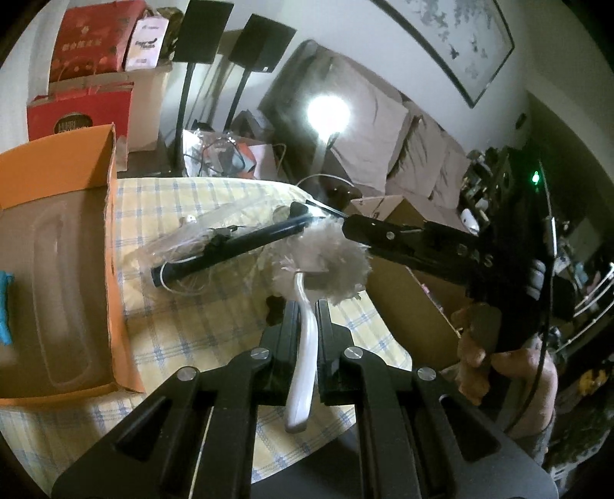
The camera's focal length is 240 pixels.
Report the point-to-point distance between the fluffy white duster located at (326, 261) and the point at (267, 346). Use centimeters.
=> approximately 11.6cm
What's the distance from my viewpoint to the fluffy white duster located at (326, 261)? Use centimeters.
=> approximately 19.7cm
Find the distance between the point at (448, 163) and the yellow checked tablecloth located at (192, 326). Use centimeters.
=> approximately 199.4cm
